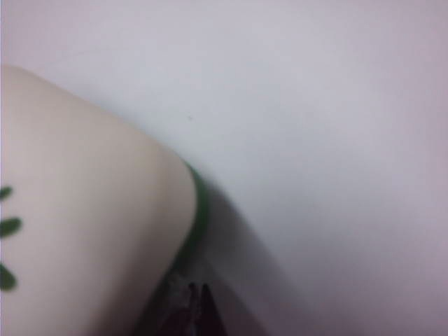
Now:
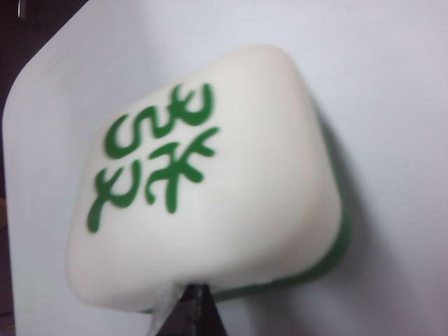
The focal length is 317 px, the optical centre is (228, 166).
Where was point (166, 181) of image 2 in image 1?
out of view
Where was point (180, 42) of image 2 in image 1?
out of view
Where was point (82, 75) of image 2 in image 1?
out of view
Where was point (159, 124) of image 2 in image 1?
out of view
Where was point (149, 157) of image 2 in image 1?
out of view
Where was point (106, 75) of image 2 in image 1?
out of view
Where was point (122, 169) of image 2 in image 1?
out of view
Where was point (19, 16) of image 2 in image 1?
out of view
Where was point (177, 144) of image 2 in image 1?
out of view
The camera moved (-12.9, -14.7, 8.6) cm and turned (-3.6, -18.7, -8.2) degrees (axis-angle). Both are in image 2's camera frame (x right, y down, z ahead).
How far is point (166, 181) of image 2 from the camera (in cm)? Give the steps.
In image 1: out of view, so can't triangulate
Depth by eye ≈ 10.9 cm
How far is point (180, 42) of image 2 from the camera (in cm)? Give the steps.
In image 1: out of view, so can't triangulate
Depth by eye ≈ 20.8 cm
